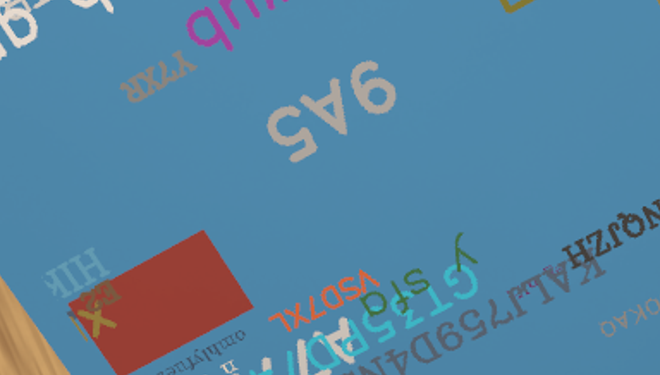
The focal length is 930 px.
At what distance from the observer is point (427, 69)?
14.7cm

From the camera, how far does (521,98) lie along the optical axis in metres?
0.147

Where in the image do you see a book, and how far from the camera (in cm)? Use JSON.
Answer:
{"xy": [490, 160], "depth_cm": 15.1}

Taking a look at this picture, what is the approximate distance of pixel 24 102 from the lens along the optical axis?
15.4 cm

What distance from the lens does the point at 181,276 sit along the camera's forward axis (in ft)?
0.529

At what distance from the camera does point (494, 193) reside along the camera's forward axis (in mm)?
153

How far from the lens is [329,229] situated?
0.157 m

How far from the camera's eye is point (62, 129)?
0.507 feet

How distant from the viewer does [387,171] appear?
0.501 feet
